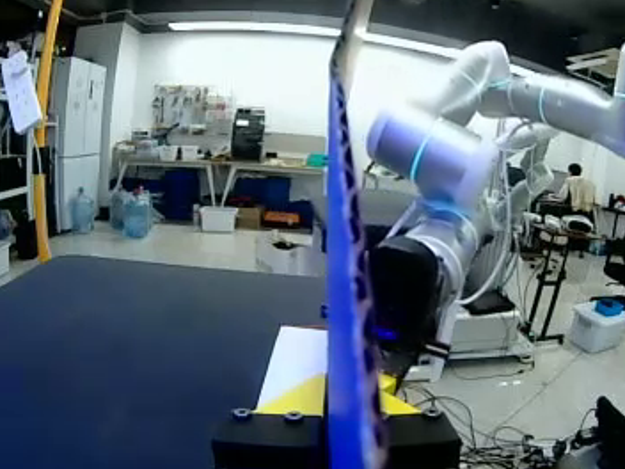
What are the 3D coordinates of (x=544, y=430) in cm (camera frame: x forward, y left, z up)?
(121.8, -97.8, -84.5)

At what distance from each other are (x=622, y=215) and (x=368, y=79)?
14.113 ft

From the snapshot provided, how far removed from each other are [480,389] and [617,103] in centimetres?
155.0

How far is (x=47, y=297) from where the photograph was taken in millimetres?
518

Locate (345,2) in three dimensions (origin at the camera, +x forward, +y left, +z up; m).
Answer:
(4.058, -0.364, 2.916)

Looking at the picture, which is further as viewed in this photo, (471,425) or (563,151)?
(563,151)

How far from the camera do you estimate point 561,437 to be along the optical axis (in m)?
1.156

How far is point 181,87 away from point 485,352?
4.725 metres

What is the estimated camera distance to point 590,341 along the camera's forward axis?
71.49 inches

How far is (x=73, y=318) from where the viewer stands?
1.540 ft

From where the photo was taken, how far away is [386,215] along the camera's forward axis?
5.051 feet

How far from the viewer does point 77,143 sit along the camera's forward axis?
3641 millimetres

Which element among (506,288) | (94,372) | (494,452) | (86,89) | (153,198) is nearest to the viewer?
(94,372)

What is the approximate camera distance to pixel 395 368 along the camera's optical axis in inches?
11.87

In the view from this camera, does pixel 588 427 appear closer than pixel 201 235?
Yes

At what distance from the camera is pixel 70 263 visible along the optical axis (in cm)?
68.3

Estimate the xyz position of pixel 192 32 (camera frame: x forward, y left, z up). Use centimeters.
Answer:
(451.0, 171.0, 280.1)

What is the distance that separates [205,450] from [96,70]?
4.815 metres

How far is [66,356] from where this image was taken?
14.98 inches

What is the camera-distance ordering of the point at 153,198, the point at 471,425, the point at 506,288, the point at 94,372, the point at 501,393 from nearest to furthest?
the point at 94,372
the point at 471,425
the point at 501,393
the point at 506,288
the point at 153,198

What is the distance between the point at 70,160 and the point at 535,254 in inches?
220.48

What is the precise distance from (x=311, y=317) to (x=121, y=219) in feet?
12.483
